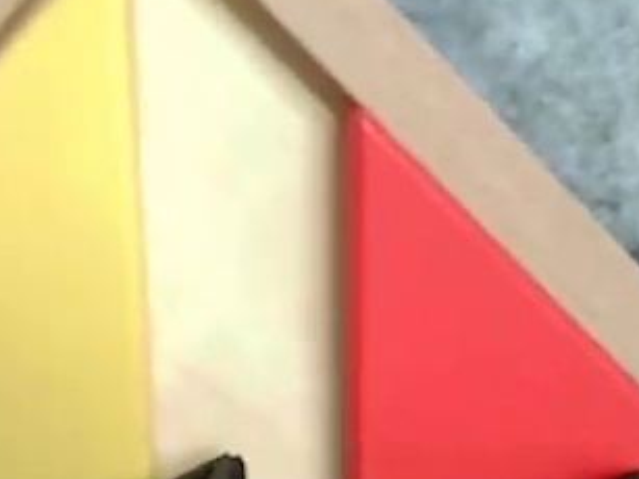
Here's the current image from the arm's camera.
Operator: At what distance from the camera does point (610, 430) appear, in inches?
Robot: 4.5
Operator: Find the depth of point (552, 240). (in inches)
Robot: 4.3
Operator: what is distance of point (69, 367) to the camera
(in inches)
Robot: 4.3
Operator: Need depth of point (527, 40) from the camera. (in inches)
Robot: 4.4
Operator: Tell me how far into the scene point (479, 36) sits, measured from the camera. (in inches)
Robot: 4.4
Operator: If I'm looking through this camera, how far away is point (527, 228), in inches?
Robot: 4.3
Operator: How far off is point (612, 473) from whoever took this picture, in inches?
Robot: 4.6
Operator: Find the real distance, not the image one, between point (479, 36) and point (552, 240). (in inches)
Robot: 1.0
